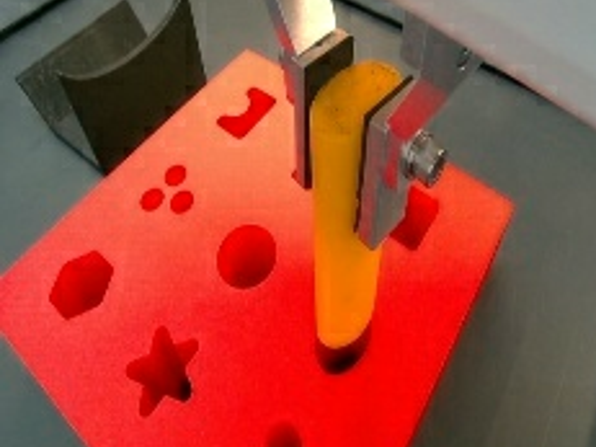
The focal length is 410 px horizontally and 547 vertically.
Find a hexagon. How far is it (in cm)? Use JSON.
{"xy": [81, 285], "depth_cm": 24.6}
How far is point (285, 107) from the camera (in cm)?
29.6
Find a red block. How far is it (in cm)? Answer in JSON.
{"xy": [192, 373], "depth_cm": 20.3}
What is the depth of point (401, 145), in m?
0.111
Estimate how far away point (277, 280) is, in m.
0.228
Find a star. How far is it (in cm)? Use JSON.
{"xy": [161, 373], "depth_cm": 21.9}
